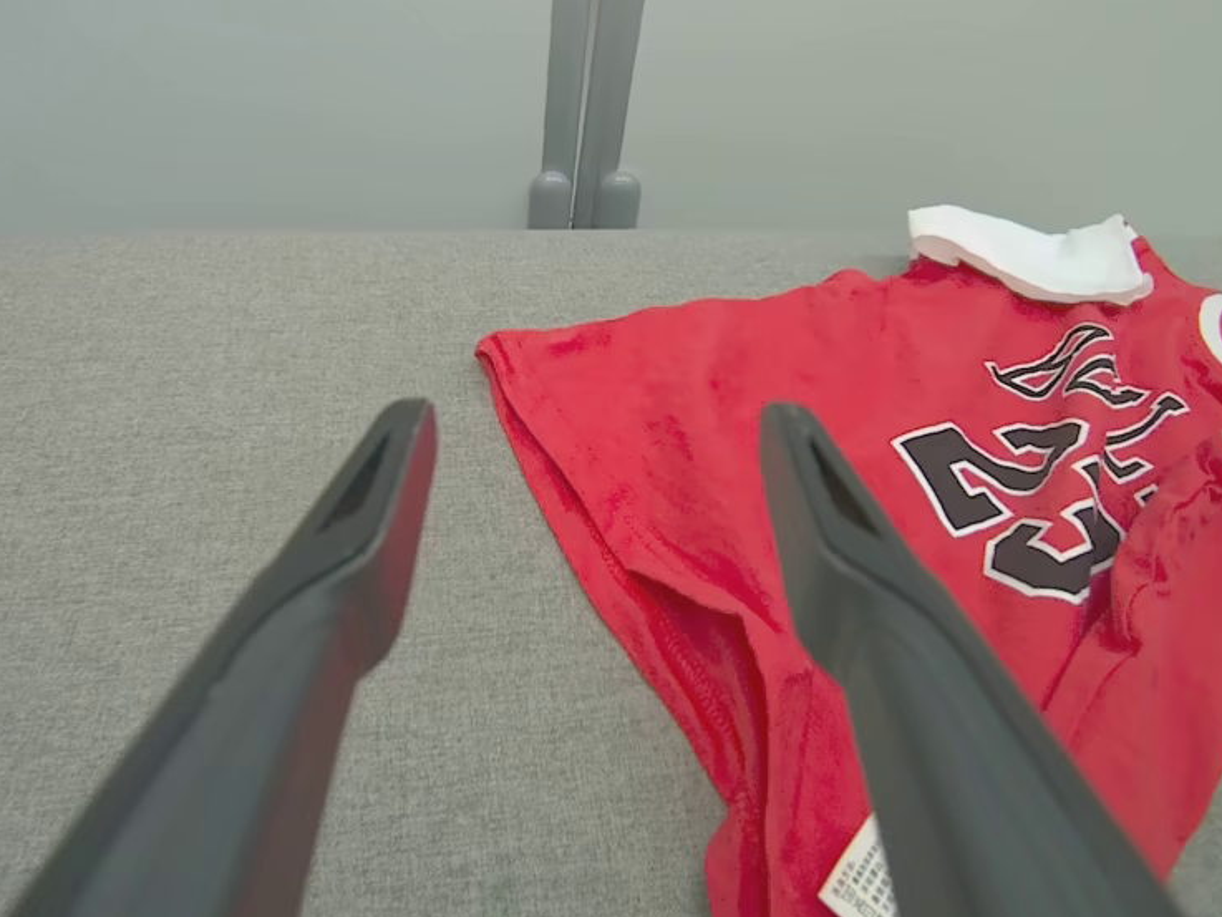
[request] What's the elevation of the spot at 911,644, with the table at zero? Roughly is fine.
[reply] around 0.17 m
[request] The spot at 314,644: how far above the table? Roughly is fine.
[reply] around 0.16 m
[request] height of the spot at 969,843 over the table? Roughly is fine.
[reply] around 0.17 m
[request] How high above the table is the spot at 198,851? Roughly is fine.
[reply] around 0.16 m
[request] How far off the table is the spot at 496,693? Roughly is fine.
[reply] around 0.00 m
